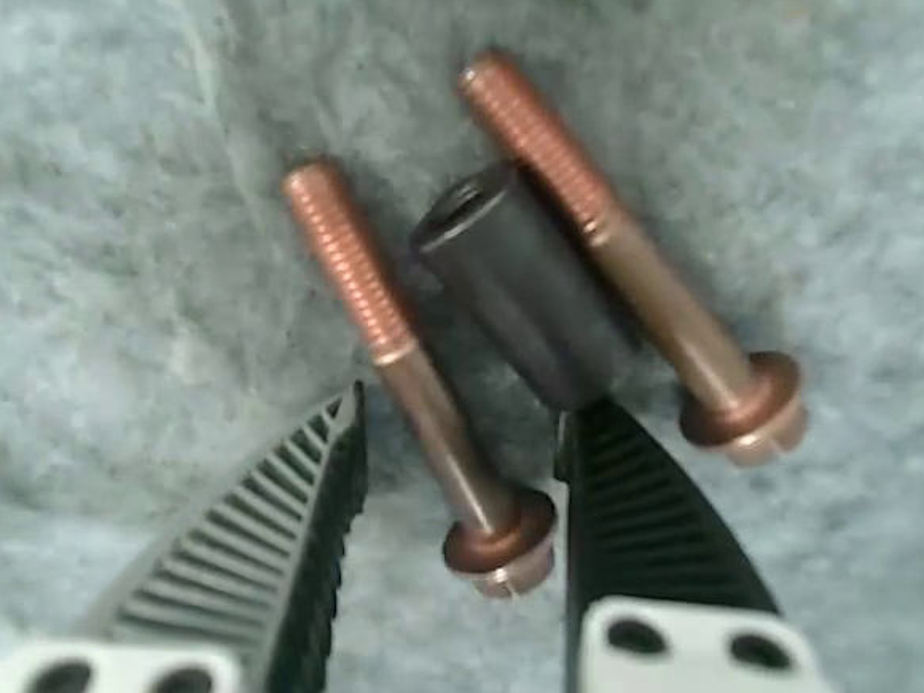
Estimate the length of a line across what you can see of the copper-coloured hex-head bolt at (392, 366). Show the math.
True size ≈ 6.8 cm
Edges: (291, 209), (534, 587)
Size in pixels = sqrt((534 - 291)^2 + (587 - 209)^2) = 449 px
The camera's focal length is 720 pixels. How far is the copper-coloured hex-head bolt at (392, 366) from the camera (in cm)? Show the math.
Distance from the camera = focal length * true size / size in pixels = 720 * 6.8 / 449 = 10.9 cm
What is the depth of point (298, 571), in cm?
8.9
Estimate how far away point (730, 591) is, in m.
0.08
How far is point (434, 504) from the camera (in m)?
0.13
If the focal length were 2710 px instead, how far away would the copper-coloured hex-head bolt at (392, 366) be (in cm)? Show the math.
Distance from the camera = focal length * true size / size in pixels = 2710 * 6.8 / 449 = 41.0 cm
